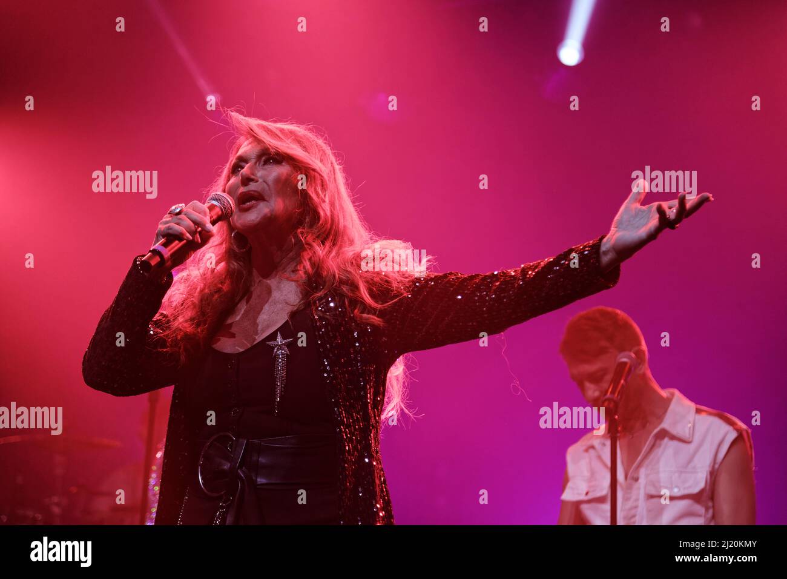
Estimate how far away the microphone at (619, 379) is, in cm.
184.8
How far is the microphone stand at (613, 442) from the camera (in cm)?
180.8
